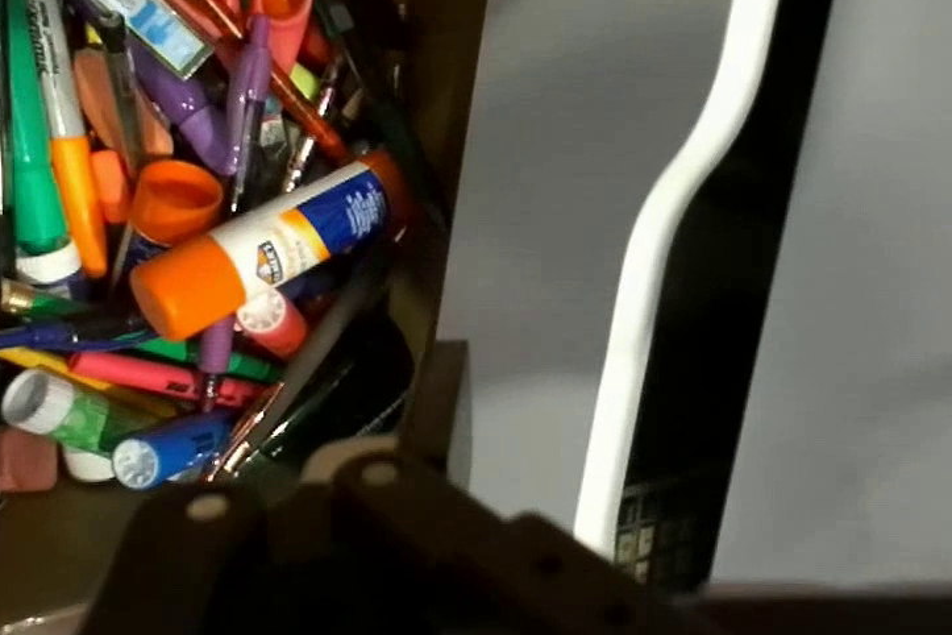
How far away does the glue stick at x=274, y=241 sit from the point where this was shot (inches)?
approx. 12.6 in
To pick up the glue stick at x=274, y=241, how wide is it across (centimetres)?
approx. 2.5 cm
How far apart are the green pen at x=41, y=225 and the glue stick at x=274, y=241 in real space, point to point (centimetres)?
approx. 7.7 cm
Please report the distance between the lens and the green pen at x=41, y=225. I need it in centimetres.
approx. 31.9 cm
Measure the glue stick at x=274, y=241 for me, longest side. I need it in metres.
approx. 0.101 m
